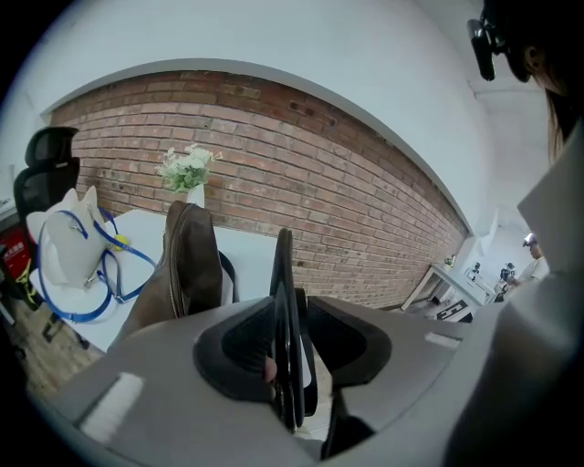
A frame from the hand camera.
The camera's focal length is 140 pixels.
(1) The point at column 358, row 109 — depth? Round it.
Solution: 42 cm.
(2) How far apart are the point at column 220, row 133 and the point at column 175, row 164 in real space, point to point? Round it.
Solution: 24 cm.
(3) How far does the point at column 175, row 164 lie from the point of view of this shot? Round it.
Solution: 34 cm.
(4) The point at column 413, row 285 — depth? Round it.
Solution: 130 cm.
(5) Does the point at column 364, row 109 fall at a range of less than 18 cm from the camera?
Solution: No.
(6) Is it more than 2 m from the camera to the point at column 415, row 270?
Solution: No.
